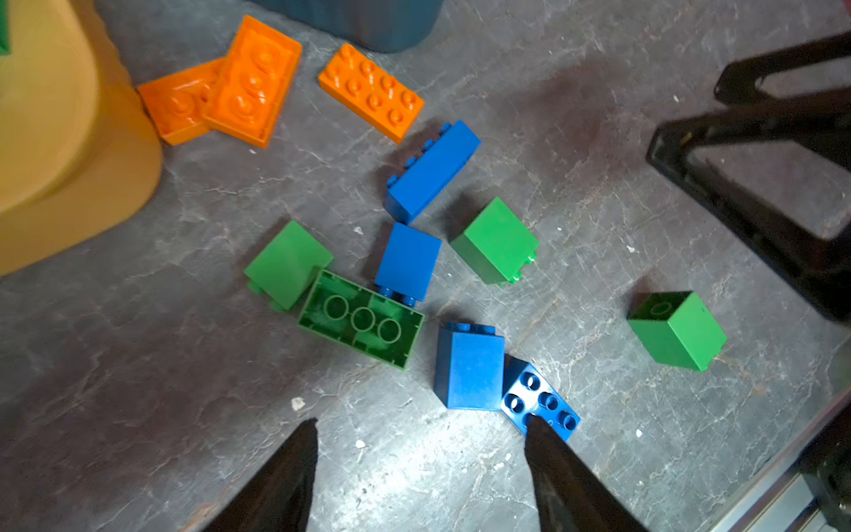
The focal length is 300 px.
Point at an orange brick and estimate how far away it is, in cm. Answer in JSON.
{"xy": [353, 80], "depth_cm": 19.4}
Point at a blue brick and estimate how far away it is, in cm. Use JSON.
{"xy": [415, 189], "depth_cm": 17.3}
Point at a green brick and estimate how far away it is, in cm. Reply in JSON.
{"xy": [672, 322], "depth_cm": 19.5}
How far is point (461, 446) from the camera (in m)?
0.191
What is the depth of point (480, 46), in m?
0.230
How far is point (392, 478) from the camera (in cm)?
18.1
